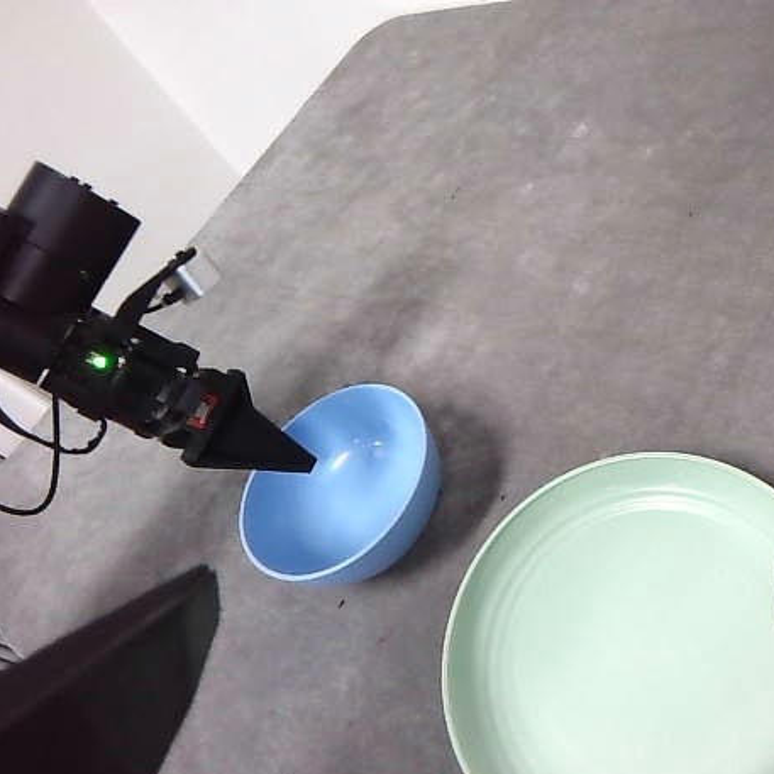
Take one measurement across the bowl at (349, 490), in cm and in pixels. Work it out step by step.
True span ≈ 13.3 cm
Opposite edges: (283, 580), (409, 397)
Span in pixels = √((409 - 283)² + (580 - 397)²) = 222 px
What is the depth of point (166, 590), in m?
0.110
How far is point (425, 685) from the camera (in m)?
0.426
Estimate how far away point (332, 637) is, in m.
0.472
